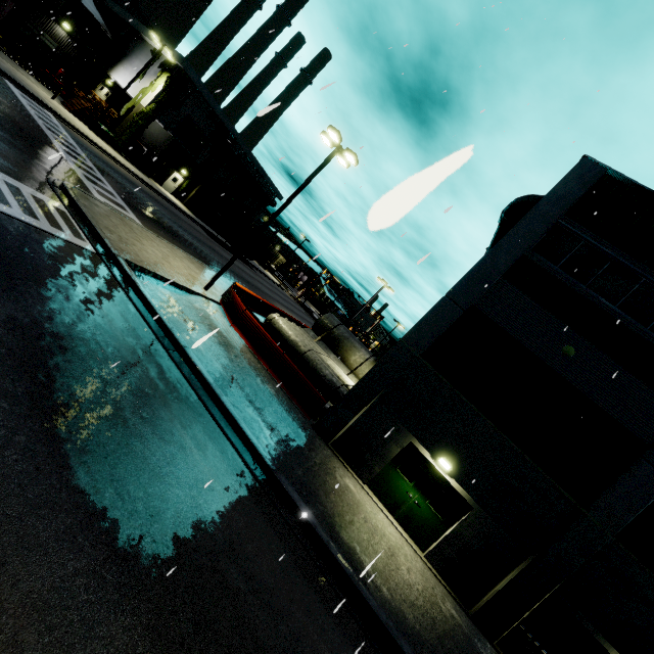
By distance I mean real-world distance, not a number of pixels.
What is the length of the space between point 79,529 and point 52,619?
3.18 ft

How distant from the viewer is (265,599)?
5.41 m

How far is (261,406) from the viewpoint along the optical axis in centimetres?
1183

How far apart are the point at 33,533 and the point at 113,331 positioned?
5266 millimetres

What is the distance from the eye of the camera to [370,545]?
991cm

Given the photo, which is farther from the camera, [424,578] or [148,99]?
[148,99]

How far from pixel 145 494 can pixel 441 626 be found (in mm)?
9314

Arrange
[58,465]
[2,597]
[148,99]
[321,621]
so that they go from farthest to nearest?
[148,99] > [321,621] > [58,465] > [2,597]

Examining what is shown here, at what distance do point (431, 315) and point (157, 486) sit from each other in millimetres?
10751

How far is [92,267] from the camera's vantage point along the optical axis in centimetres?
985

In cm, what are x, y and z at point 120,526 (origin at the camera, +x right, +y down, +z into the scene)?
(-286, 276, 452)

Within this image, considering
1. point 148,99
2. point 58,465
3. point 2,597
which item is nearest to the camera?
point 2,597

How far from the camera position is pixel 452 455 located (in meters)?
12.0

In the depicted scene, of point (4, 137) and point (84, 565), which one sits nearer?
point (84, 565)

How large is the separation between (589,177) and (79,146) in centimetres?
2868

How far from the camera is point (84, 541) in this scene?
4.05m

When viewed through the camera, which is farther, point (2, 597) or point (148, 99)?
point (148, 99)

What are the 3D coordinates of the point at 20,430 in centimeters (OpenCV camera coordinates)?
(-421, 143, 450)

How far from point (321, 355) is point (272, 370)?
13.0 feet

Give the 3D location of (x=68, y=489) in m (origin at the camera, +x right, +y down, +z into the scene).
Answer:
(-3.46, 2.18, 4.38)

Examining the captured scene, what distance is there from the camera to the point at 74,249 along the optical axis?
9.81m

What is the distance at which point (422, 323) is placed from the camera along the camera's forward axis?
1305 centimetres

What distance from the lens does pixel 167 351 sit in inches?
364
